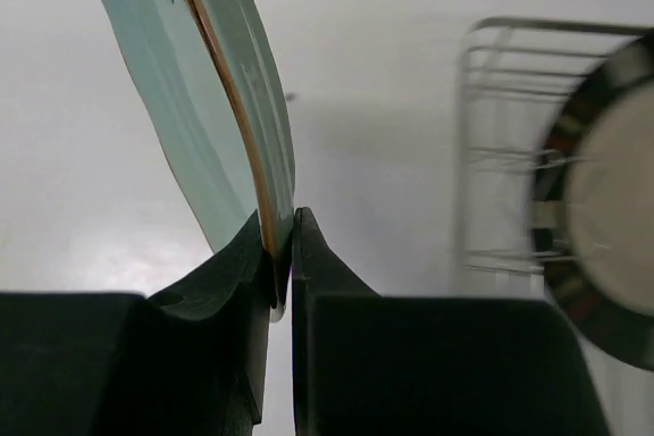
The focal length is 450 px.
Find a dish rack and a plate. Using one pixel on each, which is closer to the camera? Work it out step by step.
Dish rack: pixel (521, 64), depth ≈ 46.5 cm
Plate: pixel (592, 209), depth ≈ 29.6 cm
Compare the depths: 29.6 < 46.5
Closer to the camera: plate
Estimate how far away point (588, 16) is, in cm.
47.9
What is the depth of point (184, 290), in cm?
8.0
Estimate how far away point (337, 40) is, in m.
0.487
